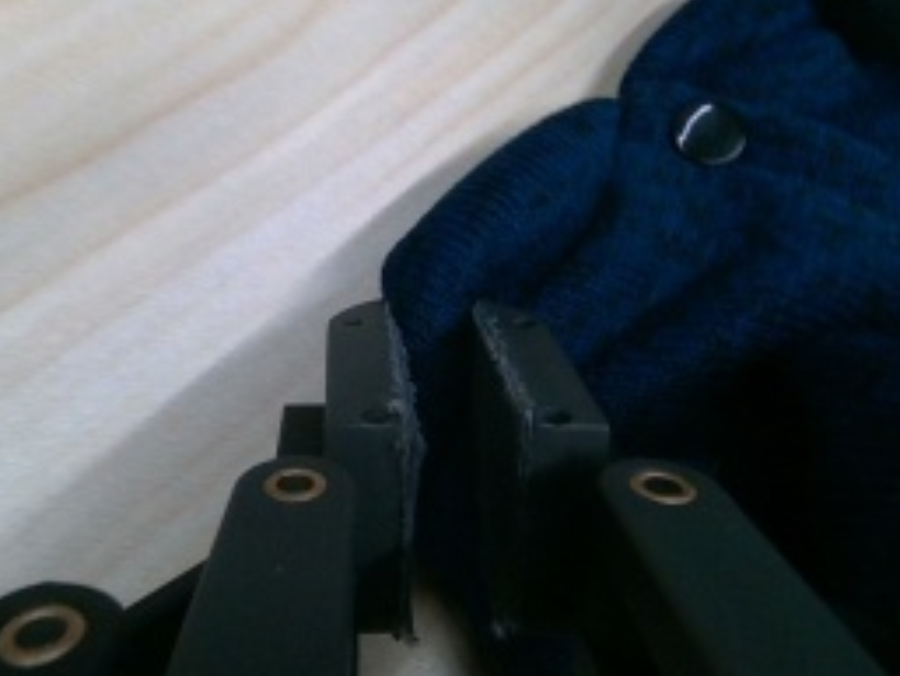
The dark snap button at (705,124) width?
About 1.1cm.
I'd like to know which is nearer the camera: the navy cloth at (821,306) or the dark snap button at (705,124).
The navy cloth.
